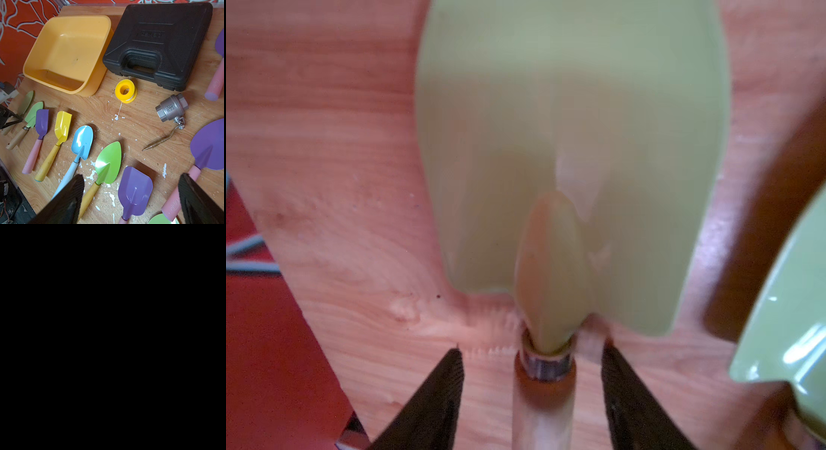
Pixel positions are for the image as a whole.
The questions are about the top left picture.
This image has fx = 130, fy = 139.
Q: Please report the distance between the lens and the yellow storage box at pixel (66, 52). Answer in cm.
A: 55.9
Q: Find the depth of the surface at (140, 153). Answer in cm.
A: 30.2
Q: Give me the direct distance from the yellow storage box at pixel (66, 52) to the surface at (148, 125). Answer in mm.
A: 461
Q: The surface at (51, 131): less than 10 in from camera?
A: no
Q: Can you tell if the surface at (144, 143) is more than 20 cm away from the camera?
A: yes
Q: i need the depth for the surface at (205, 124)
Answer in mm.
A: 245
